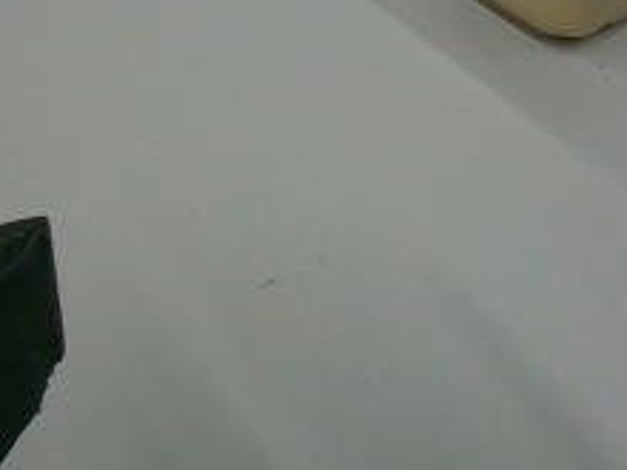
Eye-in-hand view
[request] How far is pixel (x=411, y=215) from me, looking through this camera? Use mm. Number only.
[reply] 214
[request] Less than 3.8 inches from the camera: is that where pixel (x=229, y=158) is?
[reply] no
